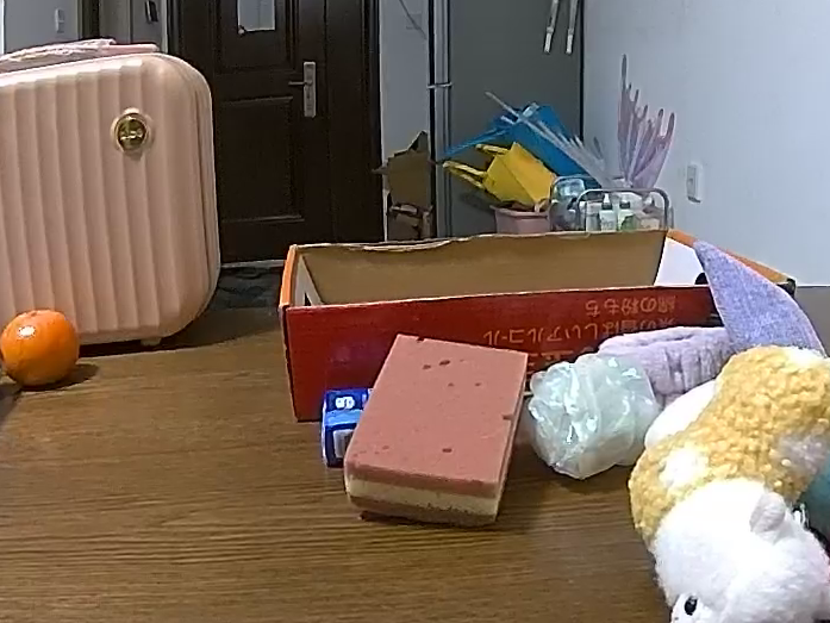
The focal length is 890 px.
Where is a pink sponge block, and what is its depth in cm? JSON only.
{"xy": [431, 448], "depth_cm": 39.7}
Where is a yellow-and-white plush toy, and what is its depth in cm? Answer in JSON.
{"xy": [735, 454], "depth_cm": 32.8}
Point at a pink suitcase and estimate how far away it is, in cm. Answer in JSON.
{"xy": [48, 174], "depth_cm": 59.9}
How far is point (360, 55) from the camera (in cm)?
454.5
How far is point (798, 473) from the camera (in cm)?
33.1
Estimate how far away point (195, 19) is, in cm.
428.2
